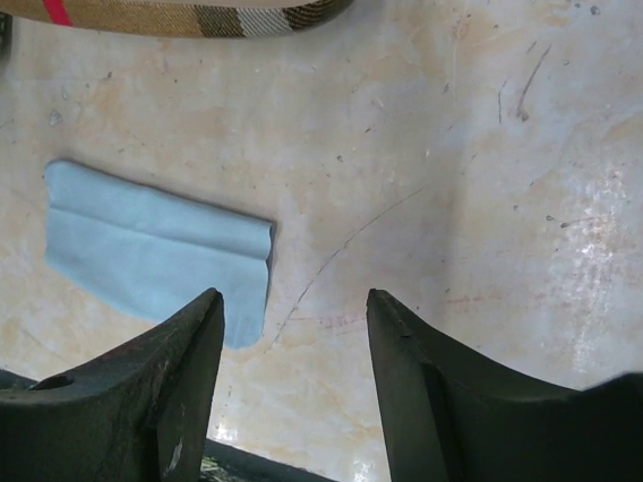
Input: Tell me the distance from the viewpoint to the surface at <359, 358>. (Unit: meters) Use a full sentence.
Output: The surface at <359, 358> is at a depth of 0.204 m.
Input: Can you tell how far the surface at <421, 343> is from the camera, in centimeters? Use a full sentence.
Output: The distance from the camera to the surface at <421, 343> is 9.7 cm.
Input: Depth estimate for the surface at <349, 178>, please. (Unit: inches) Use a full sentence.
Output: The distance from the camera to the surface at <349, 178> is 7.6 in.
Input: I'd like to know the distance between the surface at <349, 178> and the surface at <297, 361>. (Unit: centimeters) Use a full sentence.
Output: The distance from the surface at <349, 178> to the surface at <297, 361> is 9.2 cm.
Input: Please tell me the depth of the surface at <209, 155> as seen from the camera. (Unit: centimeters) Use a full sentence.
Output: The surface at <209, 155> lies at roughly 21.1 cm from the camera.
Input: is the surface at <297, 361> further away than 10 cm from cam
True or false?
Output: True
